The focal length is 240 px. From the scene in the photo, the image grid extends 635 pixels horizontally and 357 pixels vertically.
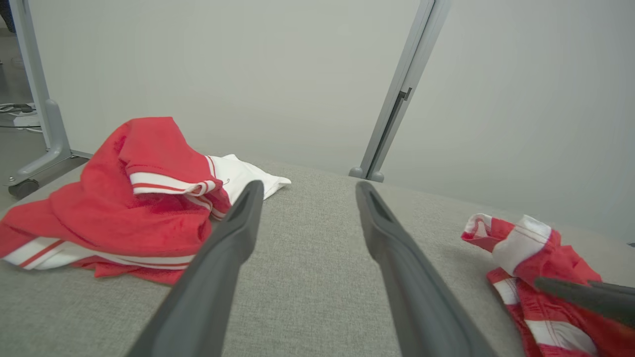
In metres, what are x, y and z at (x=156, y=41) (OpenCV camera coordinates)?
(-0.412, -0.337, 0.604)

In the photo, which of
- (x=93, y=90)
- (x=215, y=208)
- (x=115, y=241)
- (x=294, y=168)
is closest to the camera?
(x=115, y=241)

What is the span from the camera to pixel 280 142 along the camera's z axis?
28.58 inches

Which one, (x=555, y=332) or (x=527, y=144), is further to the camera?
(x=527, y=144)

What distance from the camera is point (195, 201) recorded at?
9.45 inches

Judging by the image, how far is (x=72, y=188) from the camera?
199 mm

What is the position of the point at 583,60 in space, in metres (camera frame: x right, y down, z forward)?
(0.678, -0.286, 0.572)

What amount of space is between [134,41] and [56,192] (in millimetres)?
598

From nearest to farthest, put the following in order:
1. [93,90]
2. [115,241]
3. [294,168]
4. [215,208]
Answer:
[115,241] < [215,208] < [294,168] < [93,90]

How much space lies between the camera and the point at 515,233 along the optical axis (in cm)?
22.8

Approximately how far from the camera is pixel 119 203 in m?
0.196

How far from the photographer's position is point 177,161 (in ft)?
0.774

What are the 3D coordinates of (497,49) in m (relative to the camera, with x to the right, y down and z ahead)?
(0.447, -0.303, 0.579)

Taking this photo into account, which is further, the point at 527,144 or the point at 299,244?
the point at 527,144

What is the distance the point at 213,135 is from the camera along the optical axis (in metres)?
0.726

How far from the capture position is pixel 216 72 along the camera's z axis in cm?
63.7

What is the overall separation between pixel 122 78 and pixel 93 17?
15.4cm

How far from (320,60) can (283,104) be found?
0.153 meters

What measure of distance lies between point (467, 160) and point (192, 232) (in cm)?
77.4

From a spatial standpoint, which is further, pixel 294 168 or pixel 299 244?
pixel 294 168

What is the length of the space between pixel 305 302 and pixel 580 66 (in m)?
0.868

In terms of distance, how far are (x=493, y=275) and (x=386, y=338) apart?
148 mm

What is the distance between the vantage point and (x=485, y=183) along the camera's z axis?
75.9 centimetres
